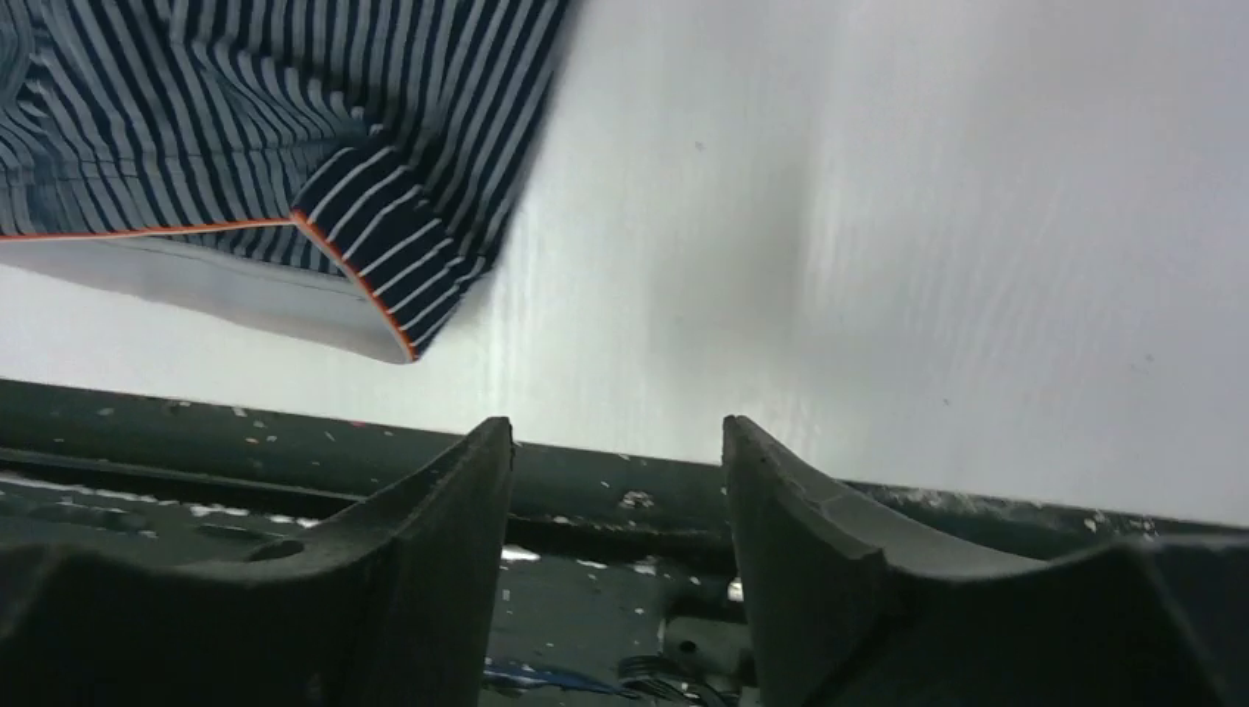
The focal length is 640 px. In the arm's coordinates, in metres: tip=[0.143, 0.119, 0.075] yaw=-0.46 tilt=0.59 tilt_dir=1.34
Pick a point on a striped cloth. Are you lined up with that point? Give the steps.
Striped cloth: pixel (296, 133)
Going straight down, the gripper lands at: (648, 345)
Error right in the picture ≈ -0.111 m
Error up in the picture ≈ 0.068 m
Picture right, in the arm's axes = (cos(yaw), sin(yaw)) = (cos(-0.46), sin(-0.46)) = (0.896, -0.444)
Picture up, in the arm's axes = (-sin(yaw), cos(yaw)) = (0.444, 0.896)
Move = error right · picture right + error up · picture up = -0.111 · (0.896, -0.444) + 0.068 · (0.444, 0.896) = (-0.069, 0.110) m
Target = tip + move = (0.143, 0.119) + (-0.069, 0.110) = (0.074, 0.229) m
Length of the move = √((-0.069)² + 0.110²) = 0.130 m
Lined up (within 0.02 m)? 0.130 ≥ 0.02, so no
